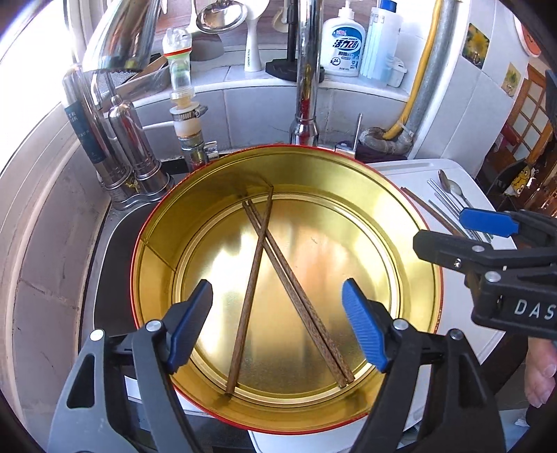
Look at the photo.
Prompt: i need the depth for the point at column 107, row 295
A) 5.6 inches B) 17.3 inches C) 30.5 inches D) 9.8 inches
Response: D)

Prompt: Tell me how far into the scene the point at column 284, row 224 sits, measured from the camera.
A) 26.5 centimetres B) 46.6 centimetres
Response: A)

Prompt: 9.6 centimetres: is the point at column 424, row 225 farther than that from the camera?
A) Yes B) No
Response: A)

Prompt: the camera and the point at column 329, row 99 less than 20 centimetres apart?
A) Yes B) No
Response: B)

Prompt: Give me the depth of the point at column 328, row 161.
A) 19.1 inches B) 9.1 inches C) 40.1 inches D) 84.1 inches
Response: B)

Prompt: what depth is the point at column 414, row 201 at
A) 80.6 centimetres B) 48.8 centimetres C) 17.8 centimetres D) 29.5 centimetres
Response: D)

